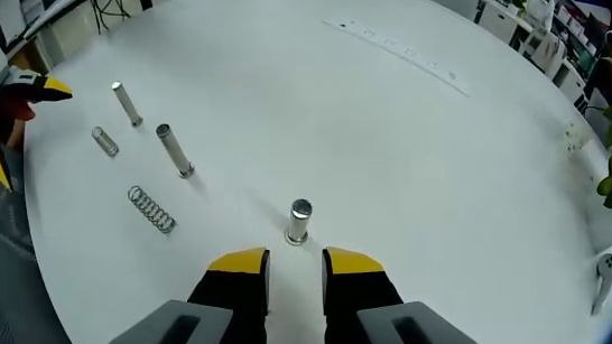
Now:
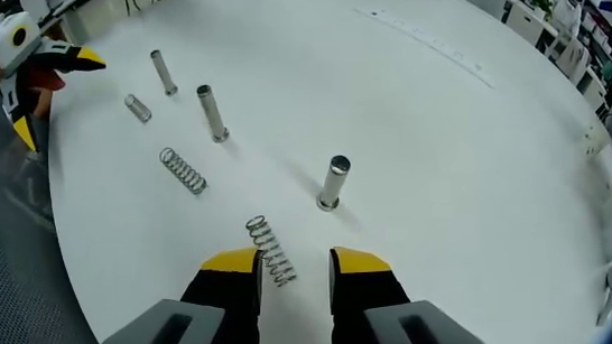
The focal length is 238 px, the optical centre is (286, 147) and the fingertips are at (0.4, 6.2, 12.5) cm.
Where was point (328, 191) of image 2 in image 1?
[295, 228]
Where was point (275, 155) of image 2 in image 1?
[240, 189]
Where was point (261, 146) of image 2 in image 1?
[227, 180]
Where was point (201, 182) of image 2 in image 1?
[169, 221]
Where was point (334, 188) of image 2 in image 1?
[300, 226]
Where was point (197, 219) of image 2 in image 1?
[168, 255]
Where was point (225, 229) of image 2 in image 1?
[195, 264]
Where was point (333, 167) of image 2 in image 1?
[294, 212]
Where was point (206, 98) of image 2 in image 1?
[167, 137]
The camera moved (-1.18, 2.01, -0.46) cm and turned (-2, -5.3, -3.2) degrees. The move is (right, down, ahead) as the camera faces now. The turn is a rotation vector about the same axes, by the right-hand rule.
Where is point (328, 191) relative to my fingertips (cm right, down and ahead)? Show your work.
Match in image 1: (295, 228)
Lens distortion: too large to triangulate
Estimated depth ~ 15.6 cm
Right of the camera = (x - centre x) * depth / focal length = (328 - 286) * 15.6 / 238 = 2.8 cm
Down from the camera = (y - centre y) * depth / focal length = (191 - 147) * 15.6 / 238 = 2.9 cm
Offset = (right, down, depth) - fingertips = (2.8, 2.9, 15.6) - (0.4, 6.2, 12.5) = (2.4, -3.3, 3.1) cm
Is that point where the fingertips would close? no
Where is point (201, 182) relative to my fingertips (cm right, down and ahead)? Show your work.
Match in image 1: (169, 221)
Lens distortion: too large to triangulate
Estimated depth ~ 18.3 cm
Right of the camera ~ -6.9 cm
Down from the camera ~ 2.8 cm
Offset = (right, down, depth) - fingertips = (-6.9, 2.8, 18.3) - (0.4, 6.2, 12.5) = (-7.3, -3.4, 5.8) cm
Is that point where the fingertips would close? no
